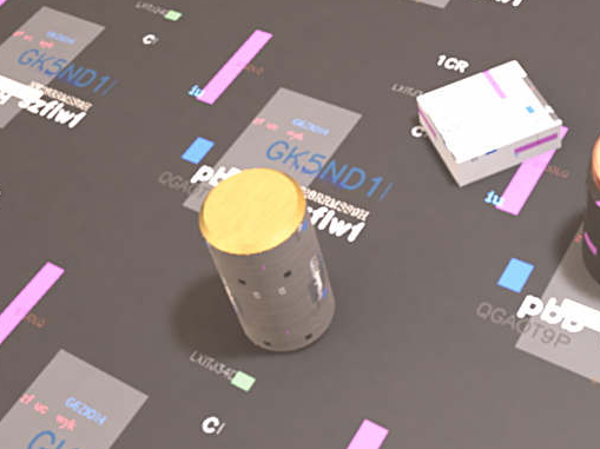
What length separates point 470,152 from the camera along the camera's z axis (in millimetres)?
706

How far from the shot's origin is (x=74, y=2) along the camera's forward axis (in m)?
0.949

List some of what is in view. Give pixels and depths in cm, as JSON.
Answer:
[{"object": "can", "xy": [269, 258], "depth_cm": 58.0}, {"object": "box", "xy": [489, 123], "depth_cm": 72.0}]

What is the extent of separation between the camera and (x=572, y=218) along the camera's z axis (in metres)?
0.689

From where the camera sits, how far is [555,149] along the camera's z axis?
0.729 metres

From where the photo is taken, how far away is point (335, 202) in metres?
0.739

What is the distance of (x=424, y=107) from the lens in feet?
2.432

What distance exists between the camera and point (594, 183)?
59.4cm

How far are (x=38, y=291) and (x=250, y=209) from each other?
0.230 meters

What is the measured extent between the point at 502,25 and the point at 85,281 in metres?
0.405

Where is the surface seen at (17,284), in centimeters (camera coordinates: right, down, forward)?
(-21.1, 4.5, 74.6)

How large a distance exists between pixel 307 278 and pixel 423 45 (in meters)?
0.301

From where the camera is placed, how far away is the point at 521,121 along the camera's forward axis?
0.715 metres

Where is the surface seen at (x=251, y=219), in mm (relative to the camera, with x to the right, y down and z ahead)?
(-29, -3, 584)

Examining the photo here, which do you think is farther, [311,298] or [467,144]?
[467,144]

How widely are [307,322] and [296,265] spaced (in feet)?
0.197
